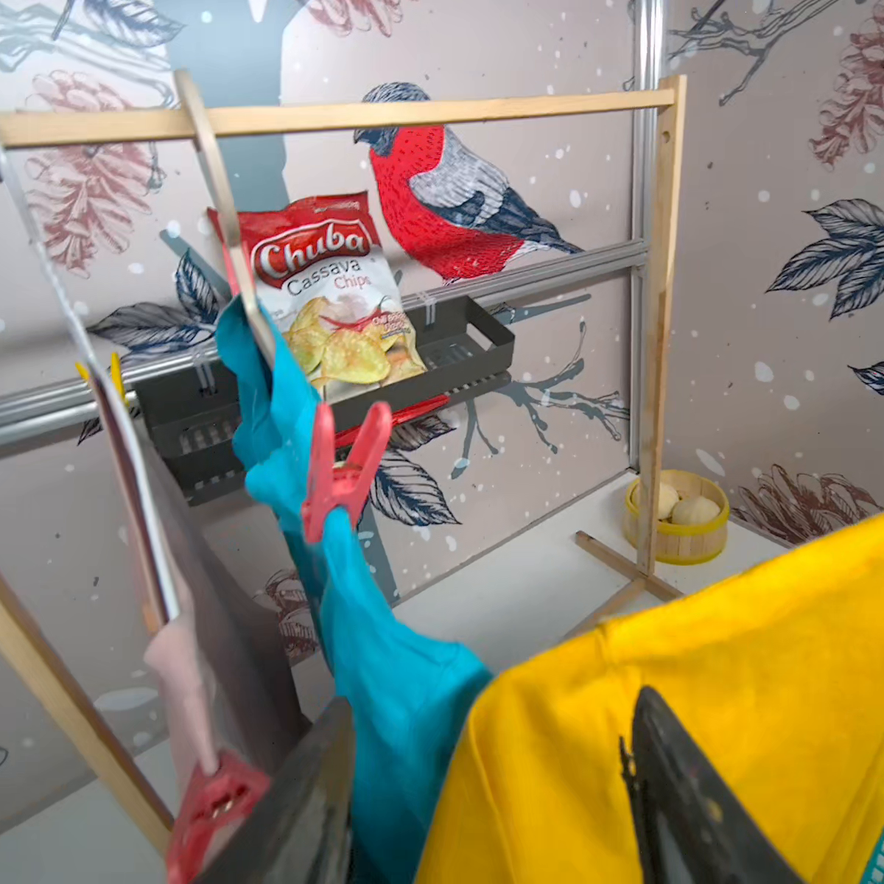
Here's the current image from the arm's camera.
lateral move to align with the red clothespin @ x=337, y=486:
left by 4.9cm
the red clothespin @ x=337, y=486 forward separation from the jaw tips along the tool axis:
7.9cm
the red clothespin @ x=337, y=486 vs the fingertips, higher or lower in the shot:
higher
